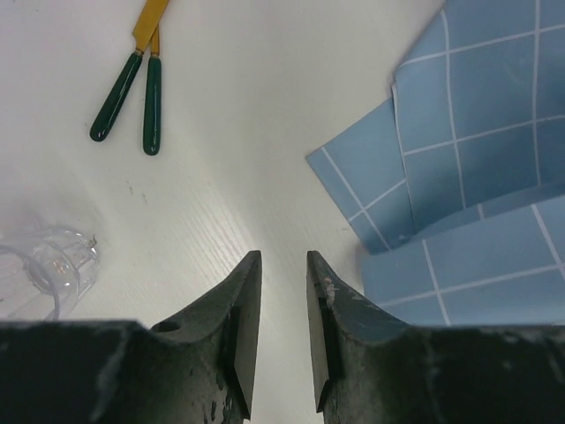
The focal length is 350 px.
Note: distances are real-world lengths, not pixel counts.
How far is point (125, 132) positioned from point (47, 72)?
79 millimetres

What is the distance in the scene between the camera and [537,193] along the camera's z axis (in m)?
0.34

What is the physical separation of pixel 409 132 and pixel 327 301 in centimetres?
27.7

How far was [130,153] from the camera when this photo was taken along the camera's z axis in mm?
306

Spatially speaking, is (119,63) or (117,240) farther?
(117,240)

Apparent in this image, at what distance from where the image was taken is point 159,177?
312mm

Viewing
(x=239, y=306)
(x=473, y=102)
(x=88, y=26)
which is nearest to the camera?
(x=239, y=306)

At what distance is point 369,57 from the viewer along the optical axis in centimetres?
31.2

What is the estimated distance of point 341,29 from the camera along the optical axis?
306 millimetres

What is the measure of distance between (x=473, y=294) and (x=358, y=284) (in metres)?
0.10

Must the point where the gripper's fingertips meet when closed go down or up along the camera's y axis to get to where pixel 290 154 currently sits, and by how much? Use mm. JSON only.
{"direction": "up", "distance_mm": 72}

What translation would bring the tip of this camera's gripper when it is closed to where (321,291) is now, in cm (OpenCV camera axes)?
(1.2, 0.3, -5.2)

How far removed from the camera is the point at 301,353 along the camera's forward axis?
0.35 m

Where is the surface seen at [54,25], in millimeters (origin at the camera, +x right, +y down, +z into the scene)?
(-195, -155, 284)

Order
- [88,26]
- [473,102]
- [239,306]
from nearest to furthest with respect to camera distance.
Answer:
1. [239,306]
2. [88,26]
3. [473,102]

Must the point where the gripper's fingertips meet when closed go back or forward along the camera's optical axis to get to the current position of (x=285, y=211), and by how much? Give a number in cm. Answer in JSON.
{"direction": "forward", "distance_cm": 17.9}

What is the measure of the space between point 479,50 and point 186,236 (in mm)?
326

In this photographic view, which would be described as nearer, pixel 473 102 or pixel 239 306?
pixel 239 306

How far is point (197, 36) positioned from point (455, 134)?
0.838ft

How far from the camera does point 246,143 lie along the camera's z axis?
31.5 cm

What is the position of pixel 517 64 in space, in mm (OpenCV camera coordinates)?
(220, -140, 326)

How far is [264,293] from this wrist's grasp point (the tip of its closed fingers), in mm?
201

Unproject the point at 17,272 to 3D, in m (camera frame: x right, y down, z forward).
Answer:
(-0.225, 0.051, 0.283)

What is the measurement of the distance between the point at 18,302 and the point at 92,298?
56 millimetres

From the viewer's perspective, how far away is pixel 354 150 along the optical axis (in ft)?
1.06

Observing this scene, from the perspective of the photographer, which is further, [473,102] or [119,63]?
[473,102]

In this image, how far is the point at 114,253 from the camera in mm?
320
